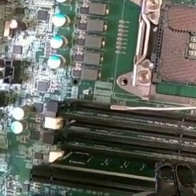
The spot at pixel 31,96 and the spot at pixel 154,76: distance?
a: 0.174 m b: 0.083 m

b

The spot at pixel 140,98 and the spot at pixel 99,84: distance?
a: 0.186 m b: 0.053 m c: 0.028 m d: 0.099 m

c

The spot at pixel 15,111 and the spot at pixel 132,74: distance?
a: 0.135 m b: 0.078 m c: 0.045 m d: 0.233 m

b

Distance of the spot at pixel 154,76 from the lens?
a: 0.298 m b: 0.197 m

b

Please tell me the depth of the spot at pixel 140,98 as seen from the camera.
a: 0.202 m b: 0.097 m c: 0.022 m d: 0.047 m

a

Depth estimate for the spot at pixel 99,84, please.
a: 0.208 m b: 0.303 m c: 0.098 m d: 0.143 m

a

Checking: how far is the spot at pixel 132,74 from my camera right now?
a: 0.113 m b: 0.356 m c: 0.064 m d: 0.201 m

d

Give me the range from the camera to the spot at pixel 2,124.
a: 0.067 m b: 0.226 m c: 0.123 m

b

